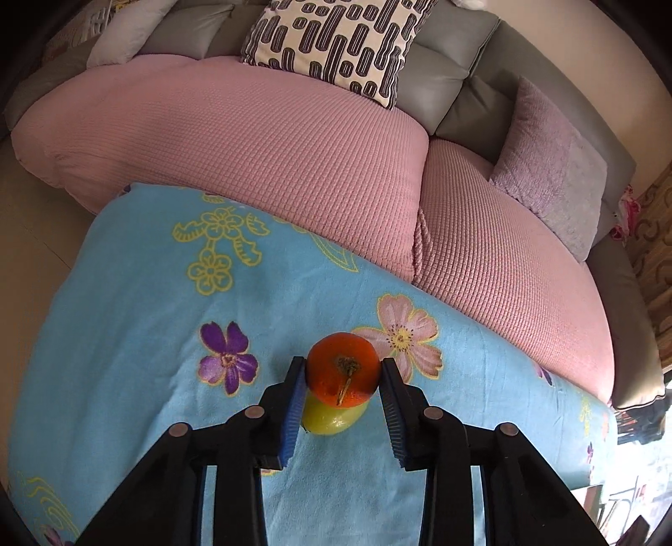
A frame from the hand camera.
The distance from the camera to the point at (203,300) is 0.167 meters.
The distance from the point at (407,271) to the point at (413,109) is 0.530 meters.
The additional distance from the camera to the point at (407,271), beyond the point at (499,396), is 0.084 meters.
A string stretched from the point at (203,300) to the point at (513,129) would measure 0.708 meters.
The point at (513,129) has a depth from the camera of 0.425 meters.
